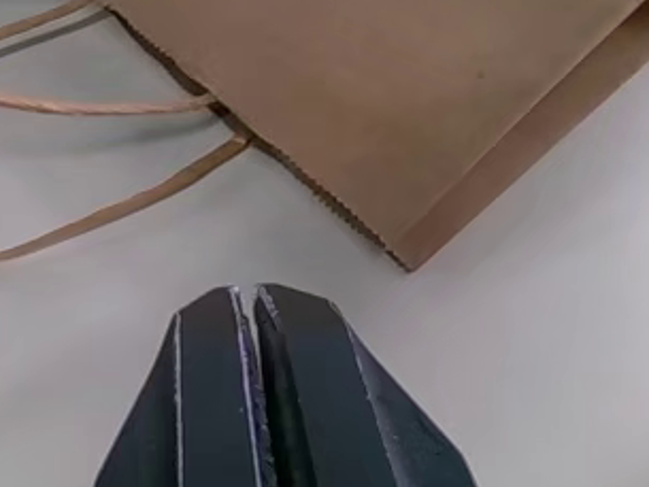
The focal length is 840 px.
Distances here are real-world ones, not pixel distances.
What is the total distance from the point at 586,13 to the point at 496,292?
0.073 m

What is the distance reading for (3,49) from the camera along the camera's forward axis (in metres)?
0.249

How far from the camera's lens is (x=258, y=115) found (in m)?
0.225

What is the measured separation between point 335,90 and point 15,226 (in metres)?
0.092

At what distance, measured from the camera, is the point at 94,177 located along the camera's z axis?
0.225 m

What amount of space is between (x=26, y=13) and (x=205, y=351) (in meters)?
0.220

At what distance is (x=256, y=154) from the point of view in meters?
0.239

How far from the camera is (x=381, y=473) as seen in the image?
0.067m

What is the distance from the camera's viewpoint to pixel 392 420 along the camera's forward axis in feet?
0.241

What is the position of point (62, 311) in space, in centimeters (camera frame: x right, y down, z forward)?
(-6.4, 1.7, 20.0)

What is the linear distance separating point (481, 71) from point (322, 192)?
51 millimetres

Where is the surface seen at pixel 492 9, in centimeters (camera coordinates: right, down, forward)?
(4.3, -6.1, 22.8)

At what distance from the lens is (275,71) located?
23.0 centimetres

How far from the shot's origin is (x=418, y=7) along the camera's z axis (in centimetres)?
23.2

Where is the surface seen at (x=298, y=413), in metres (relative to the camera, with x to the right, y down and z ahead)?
(-0.002, 0.014, 0.071)

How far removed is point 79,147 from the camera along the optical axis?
23.1 cm
